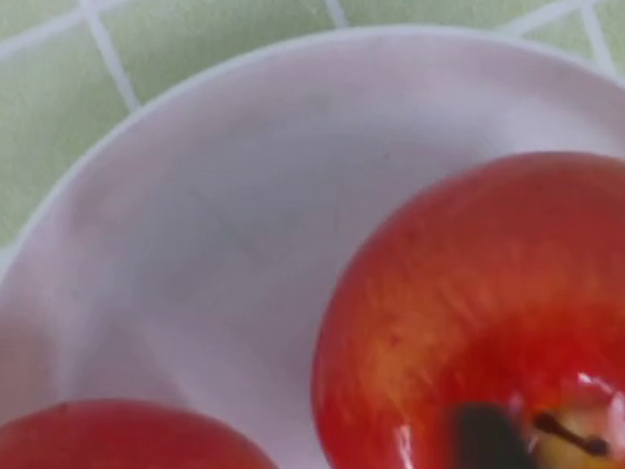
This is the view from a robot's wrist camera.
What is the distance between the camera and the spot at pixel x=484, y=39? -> approx. 0.204 m
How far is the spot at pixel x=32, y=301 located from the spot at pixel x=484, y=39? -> approx. 0.116 m
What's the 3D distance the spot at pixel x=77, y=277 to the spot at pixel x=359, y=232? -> approx. 0.067 m
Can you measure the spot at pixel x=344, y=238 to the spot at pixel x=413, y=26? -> approx. 0.050 m
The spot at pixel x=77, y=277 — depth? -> approx. 0.225 m
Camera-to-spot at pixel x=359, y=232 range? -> approx. 0.225 m
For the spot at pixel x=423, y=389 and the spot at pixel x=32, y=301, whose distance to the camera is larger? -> the spot at pixel x=32, y=301
